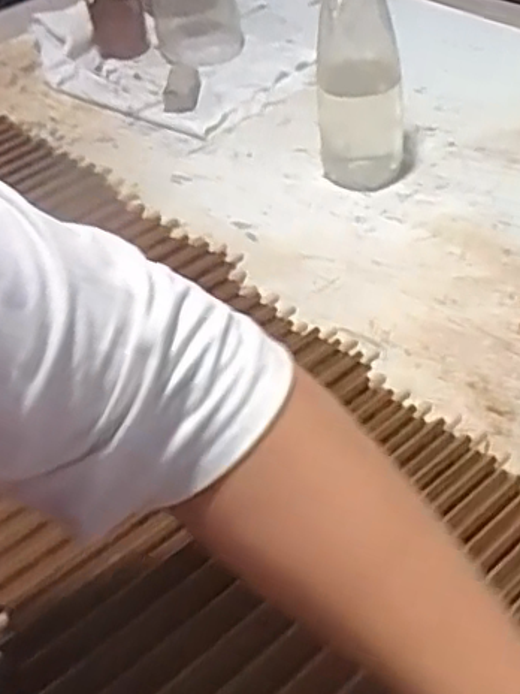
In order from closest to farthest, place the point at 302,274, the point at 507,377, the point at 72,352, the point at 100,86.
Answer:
the point at 72,352
the point at 507,377
the point at 302,274
the point at 100,86

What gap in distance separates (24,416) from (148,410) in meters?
0.041

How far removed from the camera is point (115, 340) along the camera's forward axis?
11.35 inches

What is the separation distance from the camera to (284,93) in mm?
936

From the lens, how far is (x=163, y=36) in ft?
3.440

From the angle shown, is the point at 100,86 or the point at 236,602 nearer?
the point at 236,602

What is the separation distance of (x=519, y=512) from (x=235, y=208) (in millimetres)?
433

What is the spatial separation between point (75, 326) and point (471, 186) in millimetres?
562

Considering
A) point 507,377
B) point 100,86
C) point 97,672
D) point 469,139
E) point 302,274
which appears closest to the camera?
point 97,672

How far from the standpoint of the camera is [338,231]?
0.741 meters

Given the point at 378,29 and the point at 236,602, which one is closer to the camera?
the point at 236,602

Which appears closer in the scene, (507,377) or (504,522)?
(504,522)

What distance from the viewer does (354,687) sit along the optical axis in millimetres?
382

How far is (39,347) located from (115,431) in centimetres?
4.2

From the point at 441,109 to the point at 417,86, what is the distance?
45 mm

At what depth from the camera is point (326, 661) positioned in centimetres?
39.9

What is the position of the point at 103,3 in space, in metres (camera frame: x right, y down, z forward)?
(-0.188, -0.415, 1.043)

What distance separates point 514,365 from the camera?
0.588 m

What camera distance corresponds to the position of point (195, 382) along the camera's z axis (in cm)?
30.4

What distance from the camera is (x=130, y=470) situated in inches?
11.95

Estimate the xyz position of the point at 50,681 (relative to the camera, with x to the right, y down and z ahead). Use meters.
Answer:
(-0.102, 0.163, 0.414)

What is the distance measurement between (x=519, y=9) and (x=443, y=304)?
0.557m

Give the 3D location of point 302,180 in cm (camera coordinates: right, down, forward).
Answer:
(4.1, -15.9, 80.7)
